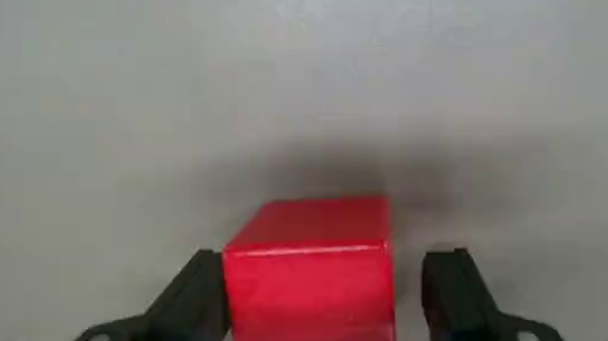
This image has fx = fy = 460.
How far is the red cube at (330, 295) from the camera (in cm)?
12.7
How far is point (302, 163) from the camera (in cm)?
17.6
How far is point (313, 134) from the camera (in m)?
0.176
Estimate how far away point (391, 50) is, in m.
0.172
